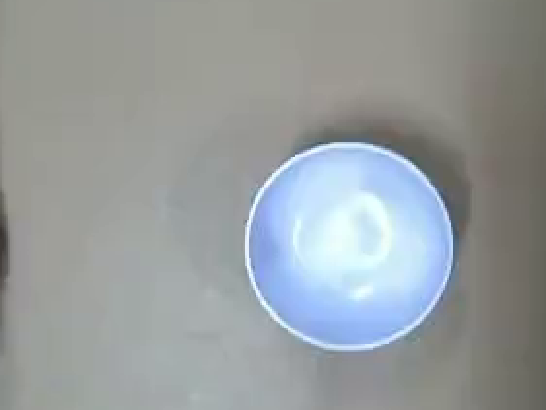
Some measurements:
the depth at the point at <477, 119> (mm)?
About 513 millimetres.

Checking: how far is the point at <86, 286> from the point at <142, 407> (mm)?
About 96 millimetres.

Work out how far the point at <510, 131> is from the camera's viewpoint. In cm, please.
About 51.1 centimetres.

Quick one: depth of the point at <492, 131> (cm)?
About 51.3 centimetres.

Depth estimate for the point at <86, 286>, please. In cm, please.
About 55.6 centimetres.

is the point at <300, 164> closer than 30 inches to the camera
Yes.

